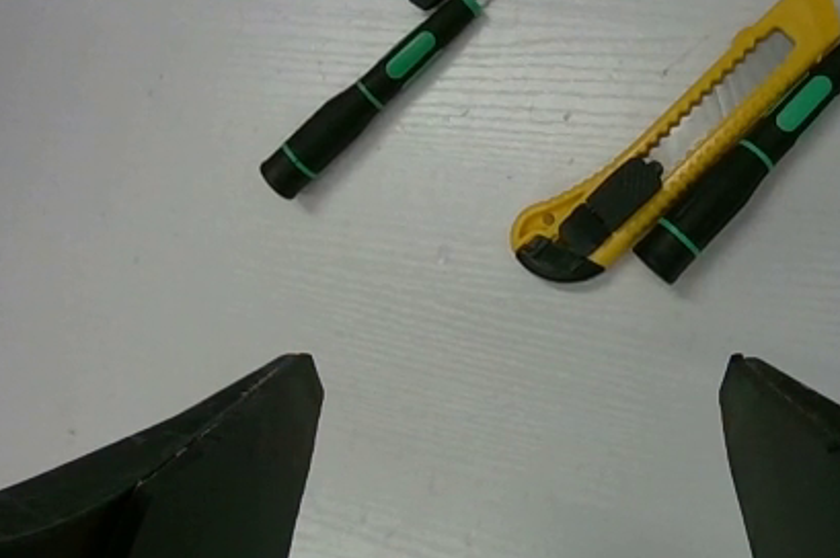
In the pointing direction, the distance still to close between the jaws and the screwdriver at 341,120 is 14.1 centimeters.
The arm's lateral step to align the jaws with the screwdriver at 341,120 is 6.2 centimeters left.
